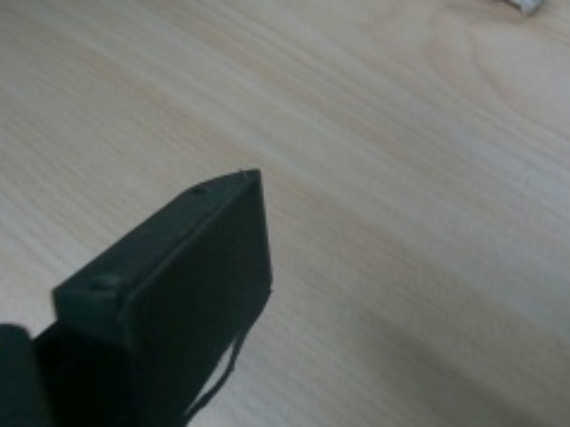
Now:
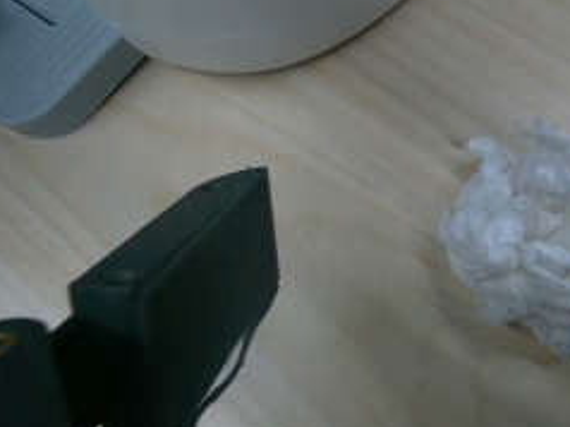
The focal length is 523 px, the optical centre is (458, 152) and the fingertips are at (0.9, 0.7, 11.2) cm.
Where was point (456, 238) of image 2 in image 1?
out of view
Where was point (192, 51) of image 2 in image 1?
out of view
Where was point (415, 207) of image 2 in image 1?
out of view
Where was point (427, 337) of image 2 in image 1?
[433, 15]
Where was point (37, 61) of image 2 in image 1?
out of view
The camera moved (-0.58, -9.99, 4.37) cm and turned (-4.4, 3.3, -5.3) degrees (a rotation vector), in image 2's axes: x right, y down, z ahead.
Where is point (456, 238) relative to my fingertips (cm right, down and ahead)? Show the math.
Match in image 1: out of view, so can't triangulate
Depth ≈ 11.8 cm
Right of the camera = (x − centre x) × depth / focal length = (456 − 458) × 11.8 / 523 = 0.0 cm
Down from the camera = (y − centre y) × depth / focal length = (238 − 152) × 11.8 / 523 = 1.9 cm
Offset = (right, down, depth) − fingertips = (0.0, 1.9, 11.8) − (0.9, 0.7, 11.2) = (-0.9, 1.2, 0.6) cm
Between the fingers? maybe
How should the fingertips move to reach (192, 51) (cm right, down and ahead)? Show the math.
Match in image 1: out of view, so can't triangulate
Depth ≈ 12.7 cm
Right of the camera = (x − centre x) × depth / focal length = (192 − 458) × 12.7 / 523 = -6.5 cm
Down from the camera = (y − centre y) × depth / focal length = (51 − 152) × 12.7 / 523 = -2.5 cm
Offset = (right, down, depth) − fingertips = (-6.5, -2.5, 12.7) − (0.9, 0.7, 11.2) = (-7.4, -3.2, 1.5) cm
Between the fingers? no
